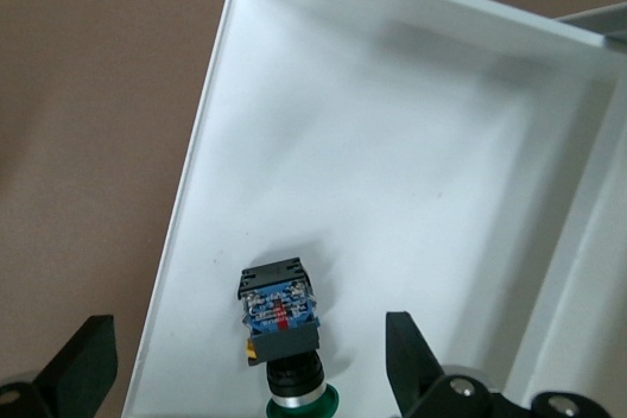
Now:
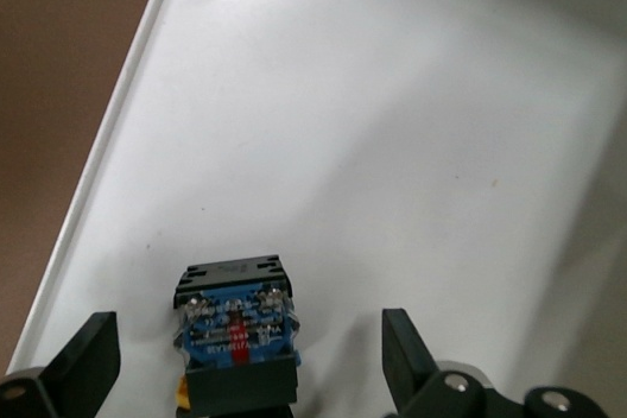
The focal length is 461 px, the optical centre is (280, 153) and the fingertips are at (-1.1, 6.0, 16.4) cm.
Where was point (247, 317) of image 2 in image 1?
[284, 302]
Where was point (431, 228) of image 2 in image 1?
[399, 229]
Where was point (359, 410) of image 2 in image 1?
[362, 347]
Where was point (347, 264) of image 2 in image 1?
[345, 257]
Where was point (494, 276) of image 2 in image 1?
[444, 254]
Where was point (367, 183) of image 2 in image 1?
[354, 205]
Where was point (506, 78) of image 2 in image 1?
[442, 124]
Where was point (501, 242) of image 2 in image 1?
[448, 232]
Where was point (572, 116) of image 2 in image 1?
[492, 142]
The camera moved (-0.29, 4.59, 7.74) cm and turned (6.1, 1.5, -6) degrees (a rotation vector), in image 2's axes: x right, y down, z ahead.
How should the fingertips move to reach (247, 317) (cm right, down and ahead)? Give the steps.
In image 1: (284, 302)
Lens distortion: small
Corrected for the turn = (284, 302) rotated by (-6.1, -1.5, 6) degrees = (253, 357)
Parallax in y = 357 - 317 = 40 px
Pixels from centre = 357 - 153 = 204 px
Depth = (focal length · move down - pixels from centre · move ahead) / parallax = (461 · 4.59 - 204 · 7.74) / 40 = (2115.99 - 1578.96) / 40 = 537.03 / 40 = 13.4 cm
Right of the camera = (x - centre x) · depth / focal length = (247 - 280) · 13.4 / 461 = -1.0 cm
Down from the camera = (y - centre y) · depth / focal length = (317 - 153) · 13.4 / 461 = 4.8 cm
Offset = (right, down, depth) - fingertips = (-1.0, 4.8, 13.4) - (-1.1, 6.0, 16.4) = (0.1, -1.2, -3.0) cm
Between the fingers? maybe
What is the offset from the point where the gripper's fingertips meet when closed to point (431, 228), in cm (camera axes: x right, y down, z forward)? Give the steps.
In image 1: (399, 229)
Lens distortion: small
Corrected for the turn = (399, 229) rotated by (-6.1, -1.5, 6) degrees = (378, 292)
Parallax in y = 292 - 228 = 64 px
Pixels from centre = 292 - 153 = 139 px
Depth = (focal length · move down - pixels from centre · move ahead) / parallax = (461 · 4.59 - 139 · 7.74) / 64 = (2115.99 - 1075.86) / 64 = 1040.13 / 64 = 16.3 cm
Right of the camera = (x - centre x) · depth / focal length = (431 - 280) · 16.3 / 461 = 5.3 cm
Down from the camera = (y - centre y) · depth / focal length = (228 - 153) · 16.3 / 461 = 2.7 cm
Offset = (right, down, depth) - fingertips = (5.3, 2.7, 16.3) - (-1.1, 6.0, 16.4) = (6.4, -3.3, -0.1) cm
Between the fingers? no
